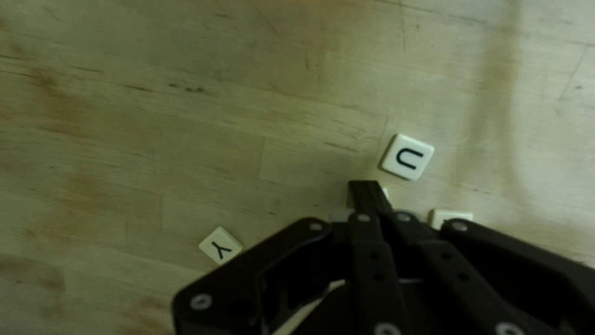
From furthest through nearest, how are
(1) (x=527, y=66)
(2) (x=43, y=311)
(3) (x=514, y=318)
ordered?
(2) (x=43, y=311), (1) (x=527, y=66), (3) (x=514, y=318)

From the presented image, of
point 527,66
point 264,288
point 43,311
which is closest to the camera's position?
point 264,288

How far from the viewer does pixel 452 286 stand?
8.4 centimetres

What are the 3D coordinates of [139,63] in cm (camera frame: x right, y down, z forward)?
(-7.7, -5.1, 16.4)

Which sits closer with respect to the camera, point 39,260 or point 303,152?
point 303,152

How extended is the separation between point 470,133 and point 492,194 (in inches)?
1.36

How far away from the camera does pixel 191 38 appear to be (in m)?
0.157

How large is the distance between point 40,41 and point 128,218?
100 millimetres

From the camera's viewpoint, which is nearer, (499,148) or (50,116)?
(499,148)

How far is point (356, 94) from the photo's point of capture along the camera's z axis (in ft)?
0.517

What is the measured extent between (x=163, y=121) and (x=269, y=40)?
2.69 inches

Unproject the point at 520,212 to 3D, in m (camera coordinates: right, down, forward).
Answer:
(0.110, 0.022, 0.170)

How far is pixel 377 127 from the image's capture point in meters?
0.162

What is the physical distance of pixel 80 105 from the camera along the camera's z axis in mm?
176

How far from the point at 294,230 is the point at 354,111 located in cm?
7.0

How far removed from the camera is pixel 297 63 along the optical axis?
156mm

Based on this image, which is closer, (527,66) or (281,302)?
(281,302)

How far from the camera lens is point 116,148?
0.183m

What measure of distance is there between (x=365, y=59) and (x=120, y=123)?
0.127m

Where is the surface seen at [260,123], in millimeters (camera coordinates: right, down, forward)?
(-20, -22, 168)

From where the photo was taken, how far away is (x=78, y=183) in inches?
7.66

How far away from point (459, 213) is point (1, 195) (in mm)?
261

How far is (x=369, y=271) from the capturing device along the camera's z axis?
3.55 inches
